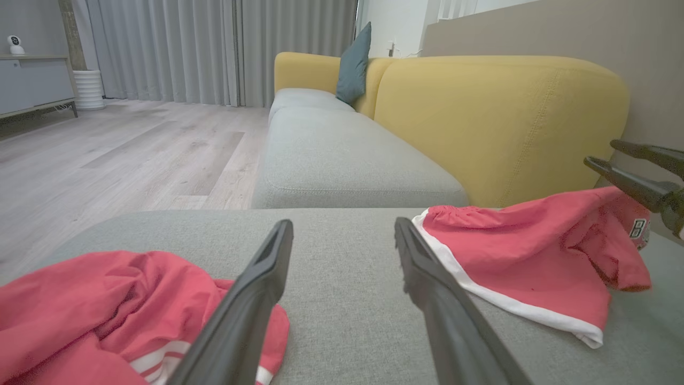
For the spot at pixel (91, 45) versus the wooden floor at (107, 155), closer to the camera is the wooden floor at (107, 155).
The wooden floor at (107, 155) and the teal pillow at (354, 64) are 63.2 inches apart.
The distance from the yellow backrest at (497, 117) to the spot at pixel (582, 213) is 18.2 inches.
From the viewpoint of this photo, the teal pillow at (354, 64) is 67.3 inches away.
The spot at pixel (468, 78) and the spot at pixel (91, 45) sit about 155.6 inches from each other.
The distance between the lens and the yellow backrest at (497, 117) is 26.0 inches.
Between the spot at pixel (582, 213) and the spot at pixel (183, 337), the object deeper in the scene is the spot at pixel (582, 213).
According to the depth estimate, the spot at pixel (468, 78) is 30.9 inches from the camera.
